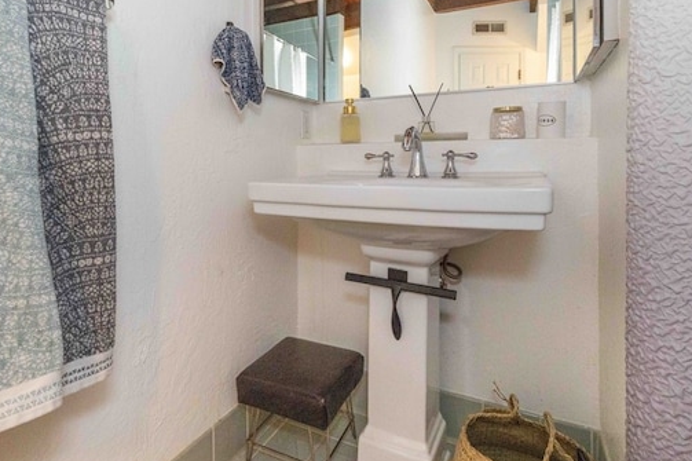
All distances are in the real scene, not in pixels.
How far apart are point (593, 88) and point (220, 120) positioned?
1.02 m

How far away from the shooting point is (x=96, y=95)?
24.3 inches

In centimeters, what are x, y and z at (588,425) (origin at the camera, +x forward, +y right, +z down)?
(113, 67, 54)

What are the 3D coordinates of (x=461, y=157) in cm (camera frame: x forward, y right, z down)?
(118, 34, -22)

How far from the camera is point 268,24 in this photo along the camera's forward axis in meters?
1.20

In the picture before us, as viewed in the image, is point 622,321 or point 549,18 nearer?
point 622,321

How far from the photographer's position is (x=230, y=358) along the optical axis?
43.2 inches

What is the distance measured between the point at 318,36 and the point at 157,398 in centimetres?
126

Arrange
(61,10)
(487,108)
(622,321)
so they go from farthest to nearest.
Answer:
(487,108), (622,321), (61,10)

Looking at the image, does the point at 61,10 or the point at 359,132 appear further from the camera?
the point at 359,132

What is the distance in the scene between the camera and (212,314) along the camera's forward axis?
40.5 inches

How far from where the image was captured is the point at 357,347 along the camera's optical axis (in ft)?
4.49

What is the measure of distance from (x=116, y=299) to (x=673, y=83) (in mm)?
877

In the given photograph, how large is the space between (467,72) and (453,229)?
2.27ft

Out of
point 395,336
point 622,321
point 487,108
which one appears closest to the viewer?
point 622,321

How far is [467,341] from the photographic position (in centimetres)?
124

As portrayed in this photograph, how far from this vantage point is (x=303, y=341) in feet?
4.13

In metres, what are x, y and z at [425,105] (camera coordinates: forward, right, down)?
(1.28, 0.26, -0.41)

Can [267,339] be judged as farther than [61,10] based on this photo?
Yes

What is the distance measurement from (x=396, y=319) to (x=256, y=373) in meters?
0.42

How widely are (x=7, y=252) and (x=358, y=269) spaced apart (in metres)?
0.99

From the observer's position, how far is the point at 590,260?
42.8 inches

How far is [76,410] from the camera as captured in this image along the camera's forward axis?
0.71m
